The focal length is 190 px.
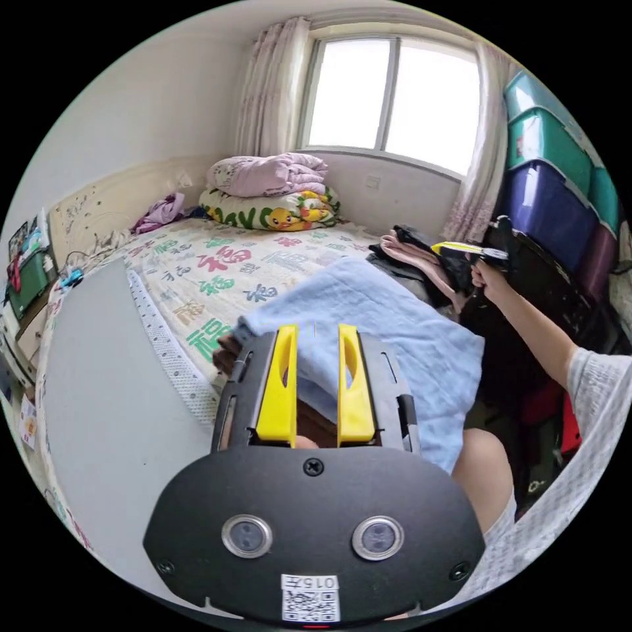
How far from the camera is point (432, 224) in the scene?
3.060 feet

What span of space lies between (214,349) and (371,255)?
60.3 cm

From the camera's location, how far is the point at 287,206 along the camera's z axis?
31.11 inches

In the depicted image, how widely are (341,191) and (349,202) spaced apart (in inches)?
4.01

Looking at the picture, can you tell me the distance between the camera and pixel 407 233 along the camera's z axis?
571 mm

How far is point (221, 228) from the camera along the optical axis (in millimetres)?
896

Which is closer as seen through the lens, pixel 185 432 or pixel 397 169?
pixel 185 432

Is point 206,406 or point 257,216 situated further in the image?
point 257,216

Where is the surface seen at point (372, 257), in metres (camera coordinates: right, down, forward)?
(0.199, -0.239, 0.645)

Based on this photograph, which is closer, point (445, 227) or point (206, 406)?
point (206, 406)

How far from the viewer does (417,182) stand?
0.843 metres

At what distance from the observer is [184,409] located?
0.684 ft

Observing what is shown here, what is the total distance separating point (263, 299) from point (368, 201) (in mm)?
1098

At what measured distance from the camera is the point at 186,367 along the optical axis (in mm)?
270

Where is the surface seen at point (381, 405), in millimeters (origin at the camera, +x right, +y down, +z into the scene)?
(26, 35, 69)

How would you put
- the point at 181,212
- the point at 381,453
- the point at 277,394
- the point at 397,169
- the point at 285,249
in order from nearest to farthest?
the point at 381,453
the point at 277,394
the point at 285,249
the point at 397,169
the point at 181,212

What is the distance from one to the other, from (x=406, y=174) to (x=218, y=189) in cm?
126.2

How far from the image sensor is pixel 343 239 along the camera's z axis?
0.905 m

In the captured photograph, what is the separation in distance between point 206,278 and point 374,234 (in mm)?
1015

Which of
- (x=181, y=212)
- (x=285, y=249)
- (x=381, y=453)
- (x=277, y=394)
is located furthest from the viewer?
(x=181, y=212)

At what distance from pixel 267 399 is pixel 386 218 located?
1.322 meters

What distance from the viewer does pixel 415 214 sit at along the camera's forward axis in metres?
0.960

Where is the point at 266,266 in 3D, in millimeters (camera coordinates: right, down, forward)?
(-168, -178, 566)
